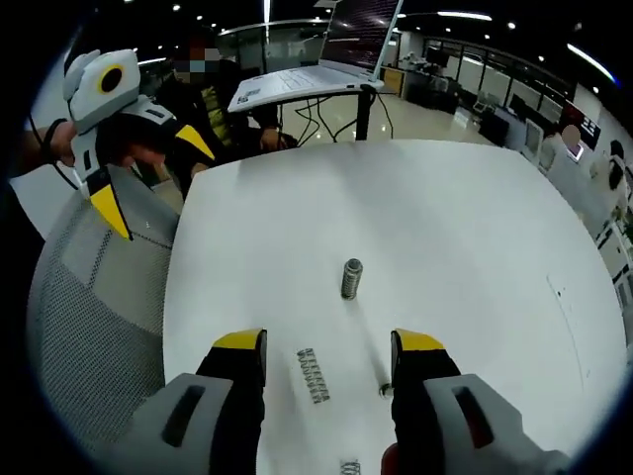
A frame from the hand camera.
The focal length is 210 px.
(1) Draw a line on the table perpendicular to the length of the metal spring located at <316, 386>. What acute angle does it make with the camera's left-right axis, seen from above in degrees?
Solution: approx. 15 deg
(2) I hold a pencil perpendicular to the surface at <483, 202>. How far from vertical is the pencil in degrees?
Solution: approx. 0 deg
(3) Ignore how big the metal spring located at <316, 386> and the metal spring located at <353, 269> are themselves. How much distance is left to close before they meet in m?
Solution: approx. 0.062 m
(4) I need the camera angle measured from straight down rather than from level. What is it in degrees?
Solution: approx. 39 deg
